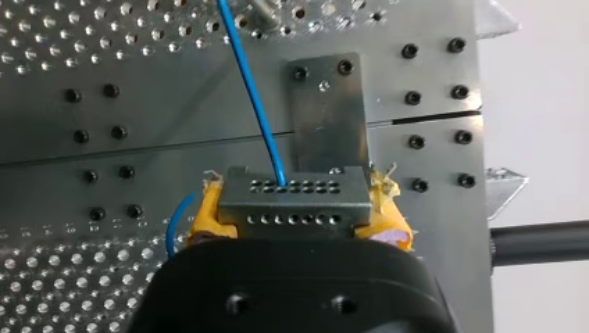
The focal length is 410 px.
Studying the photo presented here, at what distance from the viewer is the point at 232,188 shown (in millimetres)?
124

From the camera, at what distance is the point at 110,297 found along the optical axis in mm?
336

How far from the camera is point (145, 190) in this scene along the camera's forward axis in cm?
31.7

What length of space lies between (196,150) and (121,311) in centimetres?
14.8

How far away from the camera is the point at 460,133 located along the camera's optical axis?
0.280m

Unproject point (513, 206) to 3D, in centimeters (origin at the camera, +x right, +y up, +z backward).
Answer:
(17.0, -2.7, -32.2)

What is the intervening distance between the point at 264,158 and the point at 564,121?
8.53 inches

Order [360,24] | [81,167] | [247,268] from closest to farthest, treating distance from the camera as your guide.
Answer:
1. [247,268]
2. [360,24]
3. [81,167]

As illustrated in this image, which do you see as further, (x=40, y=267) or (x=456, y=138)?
(x=40, y=267)

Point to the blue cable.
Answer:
[250,83]

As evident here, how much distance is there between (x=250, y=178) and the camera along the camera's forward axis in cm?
12.9

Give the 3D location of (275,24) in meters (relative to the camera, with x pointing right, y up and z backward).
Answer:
(-0.012, 0.099, -0.281)

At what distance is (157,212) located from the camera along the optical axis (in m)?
0.318

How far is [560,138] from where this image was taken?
0.302 m

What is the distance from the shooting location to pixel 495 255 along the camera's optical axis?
1.054 ft

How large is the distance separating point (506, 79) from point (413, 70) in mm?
75

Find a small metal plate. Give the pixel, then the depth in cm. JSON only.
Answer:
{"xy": [327, 110], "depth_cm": 28.6}

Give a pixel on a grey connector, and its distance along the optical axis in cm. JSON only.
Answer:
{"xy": [293, 199], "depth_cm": 11.9}

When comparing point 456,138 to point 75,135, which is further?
point 75,135

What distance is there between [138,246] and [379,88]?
0.715 feet
